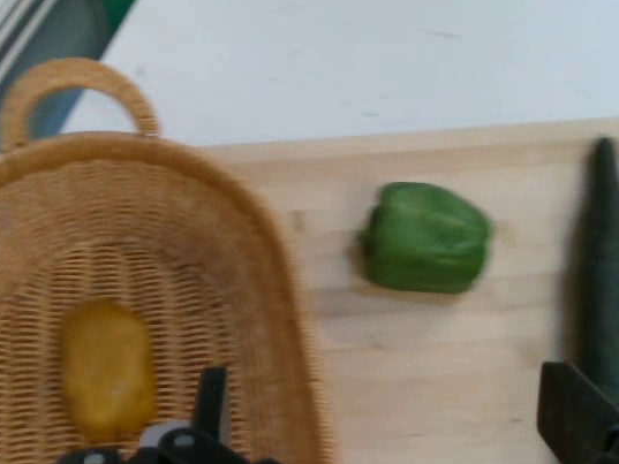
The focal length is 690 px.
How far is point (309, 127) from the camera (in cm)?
60.3
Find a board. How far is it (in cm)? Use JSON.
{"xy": [423, 381], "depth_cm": 47.6}
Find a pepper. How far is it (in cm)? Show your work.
Pixel: (423, 236)
Opposite edges: (359, 232), (489, 242)
Size in the image = √((489 − 359)² + (242 − 232)²) = 130 px
True size ≈ 8.7 cm
Depth = focal length × true size ÷ size in the image = 690 × 8.7 ÷ 130 = 46.2 cm
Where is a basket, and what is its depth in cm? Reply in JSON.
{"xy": [279, 276], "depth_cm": 44.6}
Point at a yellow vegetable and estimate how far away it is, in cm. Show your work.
Pixel: (106, 370)
Opposite edges: (61, 374), (153, 368)
Size in the image = √((153 − 61)² + (374 − 368)²) = 92 px
True size ≈ 5.4 cm
Depth = focal length × true size ÷ size in the image = 690 × 5.4 ÷ 92 = 40.5 cm
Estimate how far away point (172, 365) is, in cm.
47.2
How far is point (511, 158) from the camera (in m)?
0.564
